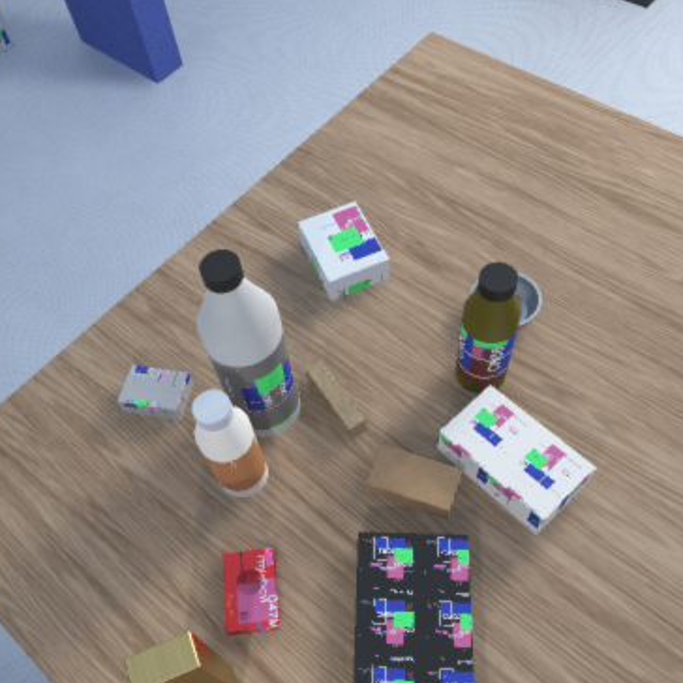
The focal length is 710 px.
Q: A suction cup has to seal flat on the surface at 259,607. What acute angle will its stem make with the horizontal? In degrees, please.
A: ~90 deg
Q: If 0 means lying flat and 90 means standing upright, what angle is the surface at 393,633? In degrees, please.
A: ~0 deg
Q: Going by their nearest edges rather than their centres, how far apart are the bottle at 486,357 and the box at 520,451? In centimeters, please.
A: ~1 cm
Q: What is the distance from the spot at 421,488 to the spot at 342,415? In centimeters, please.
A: ~10 cm
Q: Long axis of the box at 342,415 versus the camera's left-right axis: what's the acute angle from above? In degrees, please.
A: ~58 deg
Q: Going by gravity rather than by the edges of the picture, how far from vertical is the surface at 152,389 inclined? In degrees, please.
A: ~90 deg
